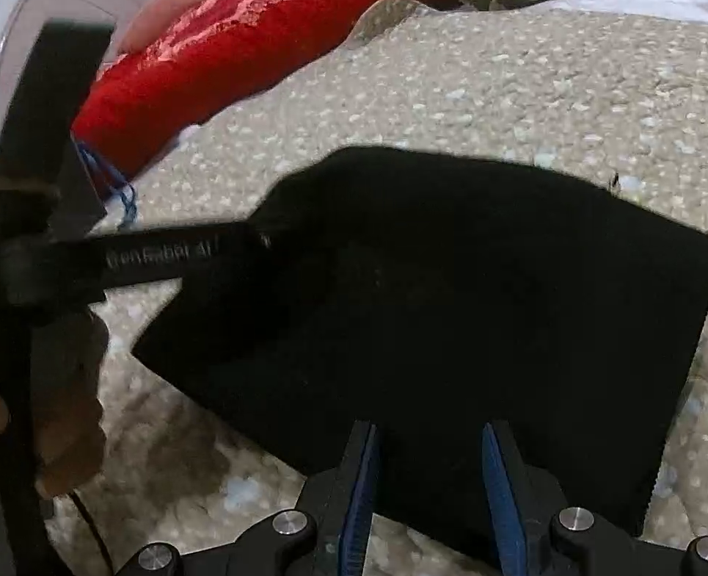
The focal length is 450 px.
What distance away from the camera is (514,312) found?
0.463 feet

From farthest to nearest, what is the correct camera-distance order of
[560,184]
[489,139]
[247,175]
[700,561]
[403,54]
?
[403,54] > [247,175] > [489,139] > [560,184] > [700,561]

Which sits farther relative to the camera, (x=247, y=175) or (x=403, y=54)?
(x=403, y=54)

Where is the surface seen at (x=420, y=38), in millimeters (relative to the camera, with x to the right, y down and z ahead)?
(82, -354, 568)

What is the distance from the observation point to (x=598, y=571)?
5.4 cm

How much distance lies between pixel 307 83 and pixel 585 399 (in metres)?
0.553

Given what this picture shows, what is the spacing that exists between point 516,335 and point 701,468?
8.0 cm

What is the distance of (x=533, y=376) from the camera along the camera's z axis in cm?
12.7

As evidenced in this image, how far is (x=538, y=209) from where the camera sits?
0.504 ft

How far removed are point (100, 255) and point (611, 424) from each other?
15.6cm

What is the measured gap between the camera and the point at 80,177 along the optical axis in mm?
482

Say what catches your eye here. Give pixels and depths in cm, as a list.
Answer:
- pants (456, 300): 15.4 cm

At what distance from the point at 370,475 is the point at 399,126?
31.4cm

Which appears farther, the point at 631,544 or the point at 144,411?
the point at 144,411

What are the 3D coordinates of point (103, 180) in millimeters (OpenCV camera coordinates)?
(-325, -141, 510)

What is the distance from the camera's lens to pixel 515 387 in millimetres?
128

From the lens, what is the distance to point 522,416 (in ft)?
0.398

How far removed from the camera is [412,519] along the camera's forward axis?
0.407 feet
